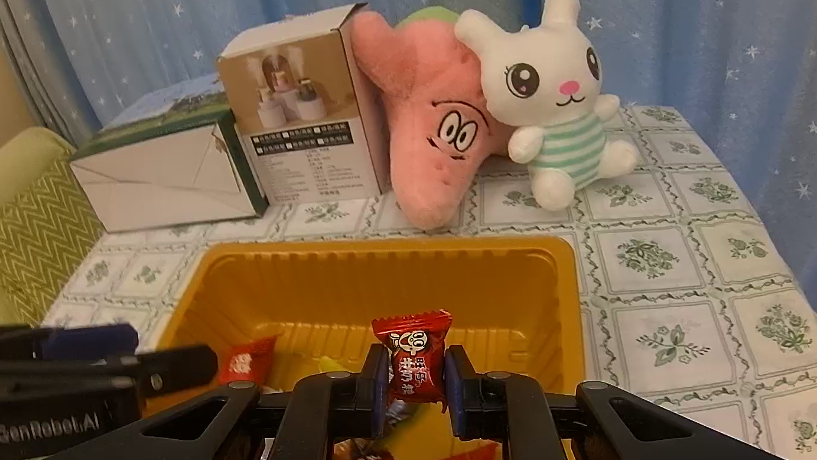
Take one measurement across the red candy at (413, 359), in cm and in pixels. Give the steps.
Physical size ≈ 3.0 cm
Opposite edges: (412, 314), (414, 403)
Size in pixels = sqrt((414 - 412)^2 + (403 - 314)^2) = 89 px
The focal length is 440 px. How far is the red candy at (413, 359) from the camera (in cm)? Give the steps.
Distance from the camera = focal length * physical size / size in pixels = 440 * 3.0 / 89 = 14.8 cm
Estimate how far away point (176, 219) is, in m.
0.47
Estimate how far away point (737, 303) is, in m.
0.27
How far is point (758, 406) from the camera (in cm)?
21.2
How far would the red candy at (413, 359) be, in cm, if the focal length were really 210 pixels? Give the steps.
Distance from the camera = focal length * physical size / size in pixels = 210 * 3.0 / 89 = 7.1 cm
